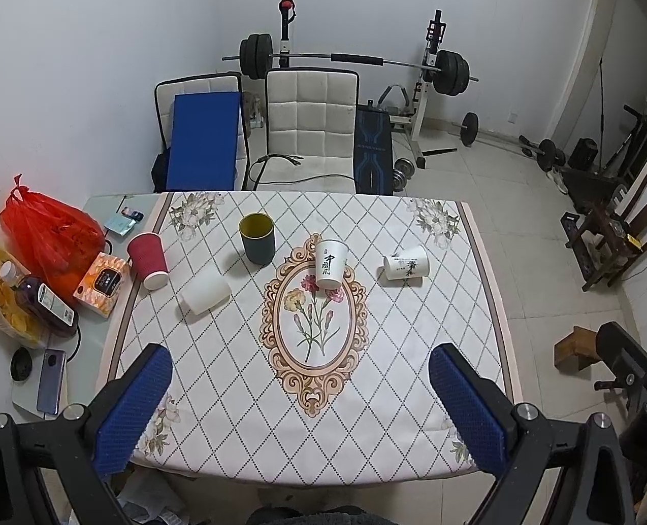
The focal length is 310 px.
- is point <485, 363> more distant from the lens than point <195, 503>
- No.
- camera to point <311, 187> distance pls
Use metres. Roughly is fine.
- 1.4 m.
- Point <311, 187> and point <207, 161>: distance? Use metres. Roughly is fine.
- 0.5 m.
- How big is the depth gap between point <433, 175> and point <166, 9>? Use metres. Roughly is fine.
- 1.2 m.
